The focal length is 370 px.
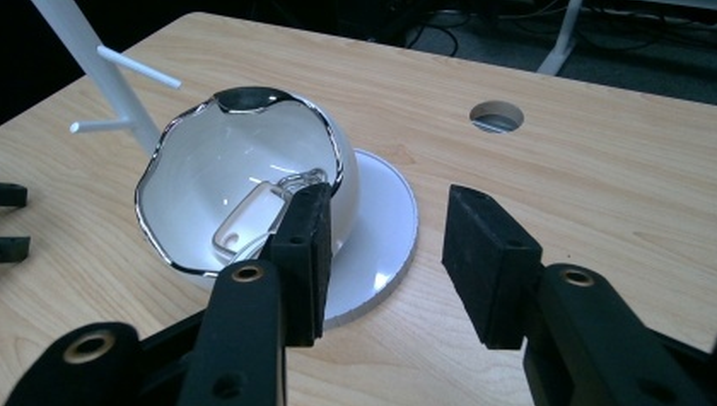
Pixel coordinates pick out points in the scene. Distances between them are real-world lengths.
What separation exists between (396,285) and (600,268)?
0.451ft

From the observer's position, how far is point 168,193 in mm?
247

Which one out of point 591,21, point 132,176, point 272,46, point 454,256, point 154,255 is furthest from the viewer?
point 591,21

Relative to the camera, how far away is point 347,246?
270mm

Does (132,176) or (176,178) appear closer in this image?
(176,178)

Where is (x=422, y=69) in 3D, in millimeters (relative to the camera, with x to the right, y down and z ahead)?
(74, -154, 426)

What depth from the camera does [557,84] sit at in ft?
1.242

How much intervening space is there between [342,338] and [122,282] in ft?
0.609

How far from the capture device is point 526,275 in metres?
0.074

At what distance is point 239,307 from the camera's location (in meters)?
0.060

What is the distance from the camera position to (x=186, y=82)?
47.3 centimetres

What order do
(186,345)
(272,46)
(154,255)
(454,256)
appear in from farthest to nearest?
1. (272,46)
2. (154,255)
3. (454,256)
4. (186,345)

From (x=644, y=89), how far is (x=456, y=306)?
1.518 m

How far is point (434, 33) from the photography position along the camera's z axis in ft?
5.614

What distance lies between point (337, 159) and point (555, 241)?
0.173 meters

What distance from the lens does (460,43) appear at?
1.635 meters

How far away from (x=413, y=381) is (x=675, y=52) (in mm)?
1835

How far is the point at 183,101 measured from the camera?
447 mm

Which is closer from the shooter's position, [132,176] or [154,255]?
[154,255]

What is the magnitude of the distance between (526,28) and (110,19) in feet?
5.209

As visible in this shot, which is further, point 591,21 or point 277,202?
point 591,21

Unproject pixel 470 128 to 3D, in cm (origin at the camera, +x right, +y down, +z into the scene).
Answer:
(10.6, -7.1, 35.2)

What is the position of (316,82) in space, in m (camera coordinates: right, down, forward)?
(-0.049, -0.141, 0.435)
